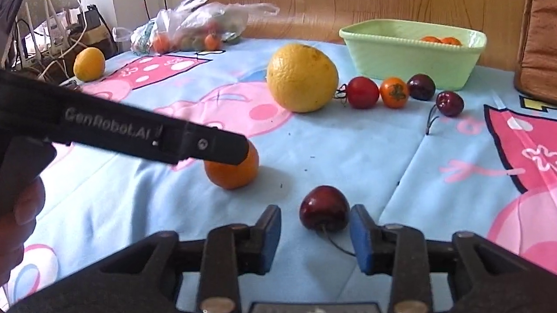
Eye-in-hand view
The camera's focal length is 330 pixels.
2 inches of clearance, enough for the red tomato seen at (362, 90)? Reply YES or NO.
YES
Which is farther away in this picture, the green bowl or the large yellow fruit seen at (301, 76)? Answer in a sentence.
Of the green bowl and the large yellow fruit seen at (301, 76), the more remote from the camera is the green bowl.
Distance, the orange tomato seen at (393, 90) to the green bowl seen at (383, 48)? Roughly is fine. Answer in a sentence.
The distance from the orange tomato seen at (393, 90) to the green bowl seen at (383, 48) is 3 inches.
